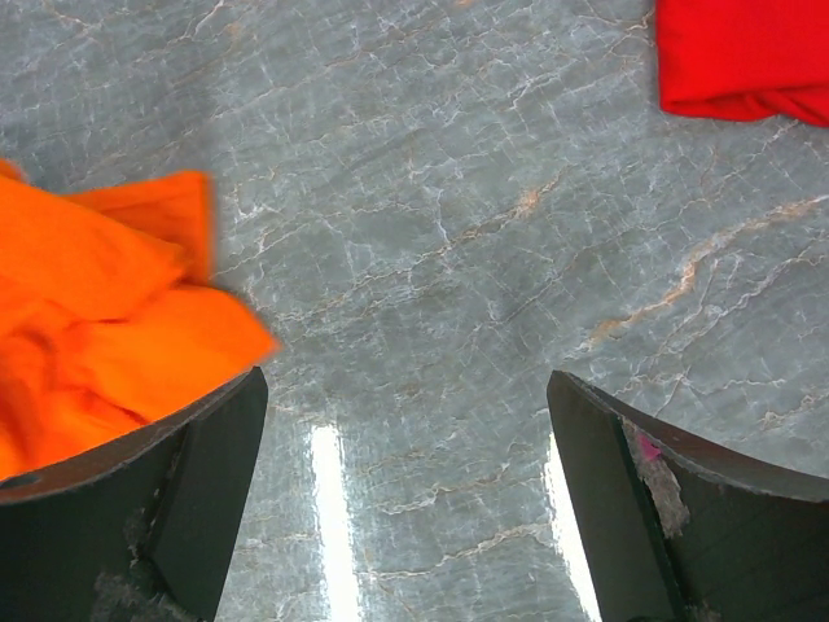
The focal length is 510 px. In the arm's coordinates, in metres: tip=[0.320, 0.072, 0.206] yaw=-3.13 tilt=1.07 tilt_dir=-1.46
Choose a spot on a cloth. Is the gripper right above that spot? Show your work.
Cloth: at (119, 333)
Going straight down, the gripper lands at: (463, 398)
Gap right in the image ≈ -0.234 m
Gap up in the image ≈ 0.047 m
Image right, in the arm's axes = (cos(yaw), sin(yaw)) = (cos(-3.13), sin(-3.13)) = (-1.000, -0.012)
Image up, in the arm's axes = (-sin(yaw), cos(yaw)) = (0.012, -1.000)
Move = gap right × image right + gap up × image up = -0.234 × (-1.000, -0.012) + 0.047 × (0.012, -1.000) = (0.235, -0.044) m
Goal = tip + move = (0.320, 0.072) + (0.235, -0.044) = (0.555, 0.028) m
Distance to move = √(0.235² + (-0.044)²) = 0.239 m
Lined up (within 0.02 m)? 0.239 ≥ 0.02, so no
